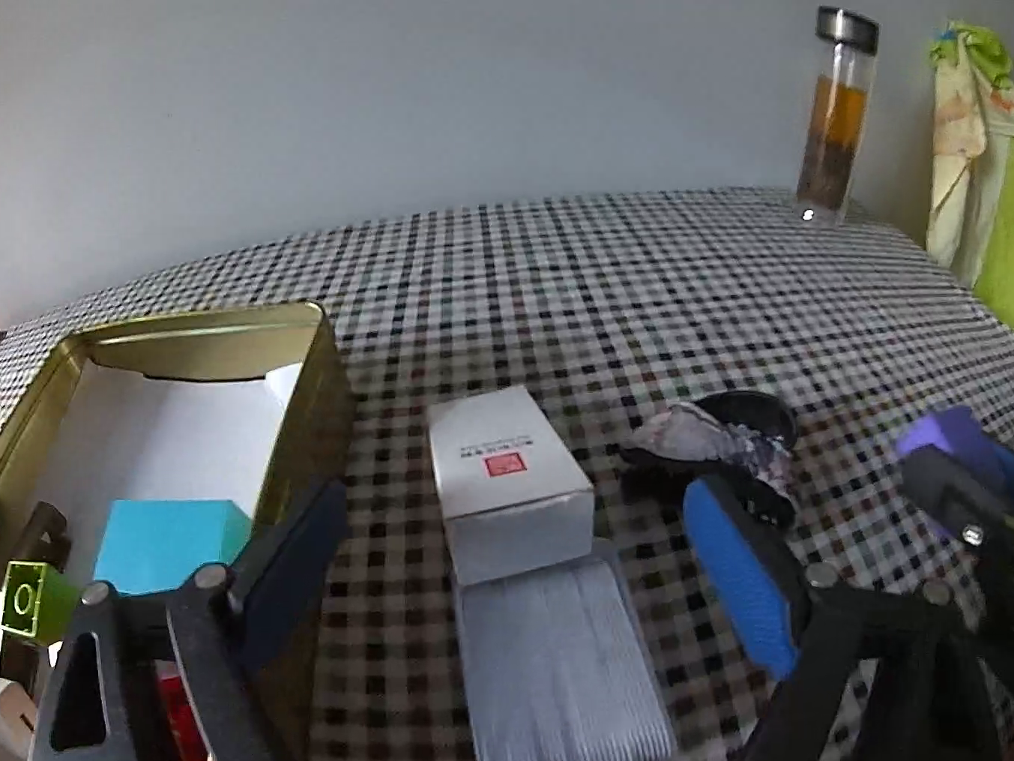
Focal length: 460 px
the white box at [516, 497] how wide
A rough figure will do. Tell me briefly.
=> 0.04 meters wide.
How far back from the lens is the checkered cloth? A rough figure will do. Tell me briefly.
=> 0.26 meters from the camera.
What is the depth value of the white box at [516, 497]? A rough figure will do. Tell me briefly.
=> Maybe 0.11 meters.
